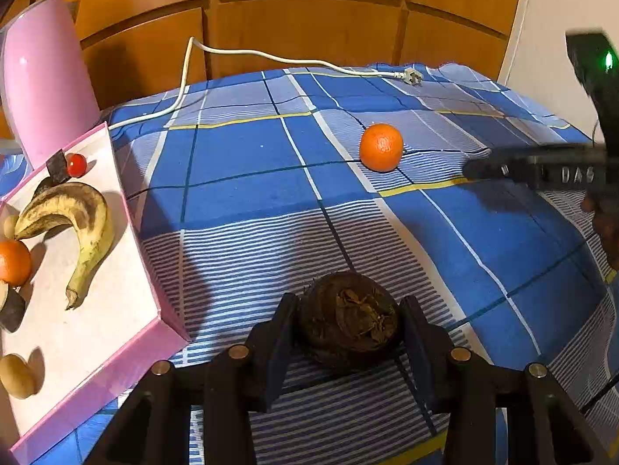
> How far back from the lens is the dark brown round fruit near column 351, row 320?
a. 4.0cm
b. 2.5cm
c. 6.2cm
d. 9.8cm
d
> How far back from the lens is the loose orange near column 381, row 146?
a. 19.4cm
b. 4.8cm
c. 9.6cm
a
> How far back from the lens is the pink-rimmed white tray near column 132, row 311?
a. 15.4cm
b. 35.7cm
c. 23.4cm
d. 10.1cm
d
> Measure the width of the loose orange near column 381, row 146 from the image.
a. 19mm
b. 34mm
b
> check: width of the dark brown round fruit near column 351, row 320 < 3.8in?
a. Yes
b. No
a
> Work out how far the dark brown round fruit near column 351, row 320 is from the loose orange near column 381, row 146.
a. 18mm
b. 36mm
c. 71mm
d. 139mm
d
